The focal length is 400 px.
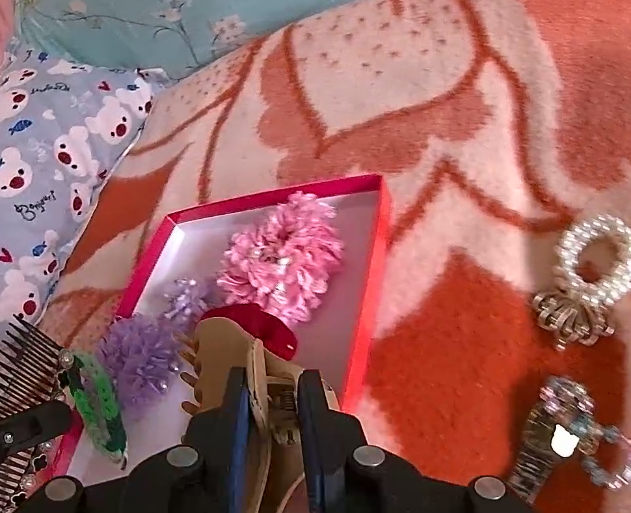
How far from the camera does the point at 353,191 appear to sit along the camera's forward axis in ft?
0.943

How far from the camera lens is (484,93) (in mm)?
301

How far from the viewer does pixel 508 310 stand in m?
0.215

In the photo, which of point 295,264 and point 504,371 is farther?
point 295,264

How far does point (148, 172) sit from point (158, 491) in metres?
0.478

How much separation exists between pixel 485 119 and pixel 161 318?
0.296m

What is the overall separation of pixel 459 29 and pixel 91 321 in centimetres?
46.6

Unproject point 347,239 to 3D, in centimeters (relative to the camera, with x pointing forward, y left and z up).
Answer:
(27.0, -2.1, 1.2)

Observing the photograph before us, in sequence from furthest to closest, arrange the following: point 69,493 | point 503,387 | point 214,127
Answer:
point 214,127 → point 503,387 → point 69,493

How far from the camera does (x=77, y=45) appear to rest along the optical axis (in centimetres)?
50.7

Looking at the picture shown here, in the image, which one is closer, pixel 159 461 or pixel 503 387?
pixel 159 461

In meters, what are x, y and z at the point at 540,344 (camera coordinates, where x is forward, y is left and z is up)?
(0.199, -0.130, -0.048)

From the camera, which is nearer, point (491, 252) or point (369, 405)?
point (369, 405)

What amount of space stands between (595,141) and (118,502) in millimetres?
330

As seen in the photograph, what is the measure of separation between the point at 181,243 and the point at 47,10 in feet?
1.667

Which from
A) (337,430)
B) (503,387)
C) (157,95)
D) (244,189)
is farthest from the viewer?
(157,95)

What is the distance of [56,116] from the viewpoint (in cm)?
43.5

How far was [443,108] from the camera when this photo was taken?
0.311m

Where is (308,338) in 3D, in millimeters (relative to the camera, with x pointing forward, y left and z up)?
(241, 4, -49)

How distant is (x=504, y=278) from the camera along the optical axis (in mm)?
228

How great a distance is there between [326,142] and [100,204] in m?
0.348

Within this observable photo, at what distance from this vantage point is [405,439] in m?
0.191

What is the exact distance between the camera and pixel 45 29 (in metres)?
0.484
